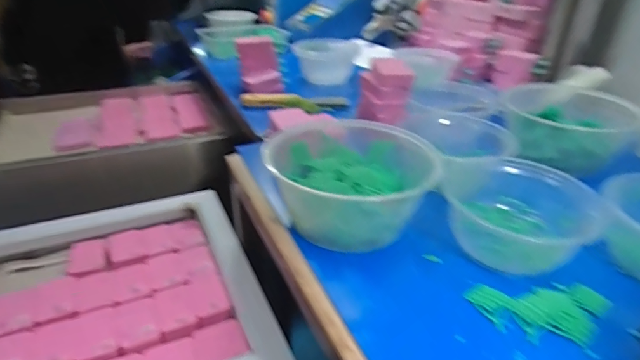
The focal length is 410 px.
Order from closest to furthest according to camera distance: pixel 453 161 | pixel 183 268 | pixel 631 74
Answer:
1. pixel 453 161
2. pixel 183 268
3. pixel 631 74

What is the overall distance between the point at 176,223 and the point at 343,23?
66.4 centimetres

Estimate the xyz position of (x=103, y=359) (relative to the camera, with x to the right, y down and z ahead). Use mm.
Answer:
(-251, 209, 480)

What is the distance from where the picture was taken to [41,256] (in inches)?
25.07

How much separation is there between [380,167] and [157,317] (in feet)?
1.121

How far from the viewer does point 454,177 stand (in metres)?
0.406

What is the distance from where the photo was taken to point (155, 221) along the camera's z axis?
27.51 inches

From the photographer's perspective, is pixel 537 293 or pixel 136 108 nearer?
pixel 537 293

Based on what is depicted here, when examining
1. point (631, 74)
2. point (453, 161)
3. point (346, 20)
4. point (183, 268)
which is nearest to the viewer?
point (453, 161)

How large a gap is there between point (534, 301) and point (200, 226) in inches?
20.14

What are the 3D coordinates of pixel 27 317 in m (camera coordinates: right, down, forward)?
(-0.366, 0.172, 0.519)

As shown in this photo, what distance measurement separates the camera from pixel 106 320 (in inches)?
20.34

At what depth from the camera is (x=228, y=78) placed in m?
0.880

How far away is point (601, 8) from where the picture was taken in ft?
2.342

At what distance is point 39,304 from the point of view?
1.775 feet

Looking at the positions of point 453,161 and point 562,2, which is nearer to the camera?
point 453,161

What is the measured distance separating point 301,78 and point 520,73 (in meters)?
0.433

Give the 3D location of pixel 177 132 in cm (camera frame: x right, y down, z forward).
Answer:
(-30.9, -10.4, 89.9)

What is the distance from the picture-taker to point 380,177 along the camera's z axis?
0.420 m

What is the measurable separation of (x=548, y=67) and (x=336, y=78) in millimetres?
407

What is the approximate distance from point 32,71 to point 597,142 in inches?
49.76

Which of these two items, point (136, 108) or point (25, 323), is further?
point (136, 108)

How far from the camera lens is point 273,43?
79.0 cm
